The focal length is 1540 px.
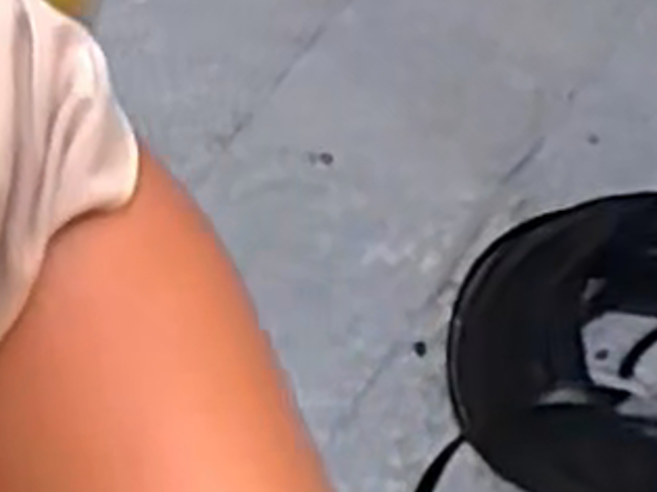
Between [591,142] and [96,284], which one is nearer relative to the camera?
[96,284]

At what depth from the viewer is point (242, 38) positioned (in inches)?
71.25

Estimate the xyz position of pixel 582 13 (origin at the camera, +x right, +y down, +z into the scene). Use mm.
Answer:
(306, -280, 1877)

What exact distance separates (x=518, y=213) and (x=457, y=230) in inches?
2.97

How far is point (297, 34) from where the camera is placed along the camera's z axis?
182.5cm

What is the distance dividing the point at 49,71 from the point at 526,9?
5.104 ft

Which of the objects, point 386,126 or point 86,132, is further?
point 386,126

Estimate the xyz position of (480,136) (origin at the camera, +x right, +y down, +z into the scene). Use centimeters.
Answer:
(17.5, -12.6, 178.5)

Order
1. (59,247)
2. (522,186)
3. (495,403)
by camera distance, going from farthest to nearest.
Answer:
1. (522,186)
2. (495,403)
3. (59,247)

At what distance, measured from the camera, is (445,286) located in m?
1.72

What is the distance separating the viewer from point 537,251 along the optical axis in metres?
1.63

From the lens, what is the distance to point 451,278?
171.9cm

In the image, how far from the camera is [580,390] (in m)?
1.52

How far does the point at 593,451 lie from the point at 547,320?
139mm

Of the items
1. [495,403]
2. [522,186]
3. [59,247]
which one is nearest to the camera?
[59,247]

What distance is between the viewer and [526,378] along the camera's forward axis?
60.19 inches

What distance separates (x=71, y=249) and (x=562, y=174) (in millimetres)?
1486

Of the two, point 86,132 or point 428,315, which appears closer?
point 86,132

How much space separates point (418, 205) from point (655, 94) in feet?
1.08

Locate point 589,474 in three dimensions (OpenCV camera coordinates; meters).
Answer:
(0.264, 0.232, 1.576)

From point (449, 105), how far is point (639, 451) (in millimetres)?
471

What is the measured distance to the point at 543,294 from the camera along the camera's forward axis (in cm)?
158.7

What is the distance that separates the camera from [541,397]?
1531mm
